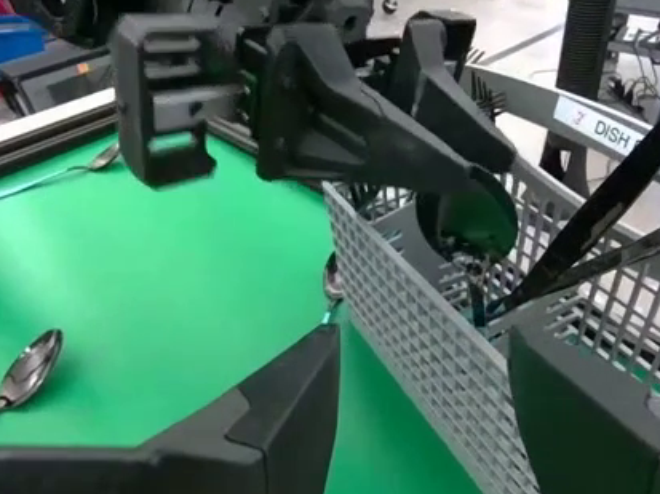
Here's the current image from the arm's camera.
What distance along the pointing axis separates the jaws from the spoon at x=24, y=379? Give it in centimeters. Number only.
22.3
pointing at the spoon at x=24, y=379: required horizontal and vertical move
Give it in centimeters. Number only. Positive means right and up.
(-26.9, -16.4)
